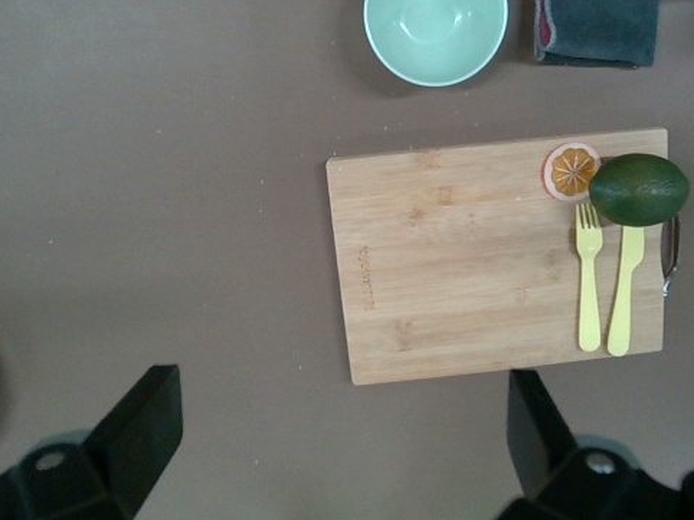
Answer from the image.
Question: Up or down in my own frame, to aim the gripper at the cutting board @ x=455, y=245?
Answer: down

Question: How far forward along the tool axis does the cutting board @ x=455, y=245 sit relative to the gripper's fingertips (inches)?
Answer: about 15 in

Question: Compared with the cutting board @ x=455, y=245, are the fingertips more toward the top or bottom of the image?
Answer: bottom

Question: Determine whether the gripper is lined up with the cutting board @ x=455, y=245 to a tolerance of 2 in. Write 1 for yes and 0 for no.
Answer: 0

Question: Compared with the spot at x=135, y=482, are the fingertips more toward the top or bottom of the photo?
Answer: top

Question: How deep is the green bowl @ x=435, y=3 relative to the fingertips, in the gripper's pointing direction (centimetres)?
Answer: about 35 cm

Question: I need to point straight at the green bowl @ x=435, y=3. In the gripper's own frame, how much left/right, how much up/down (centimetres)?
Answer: right by 6 cm / up by 18 cm

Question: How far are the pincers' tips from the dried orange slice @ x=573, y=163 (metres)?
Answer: about 0.42 m

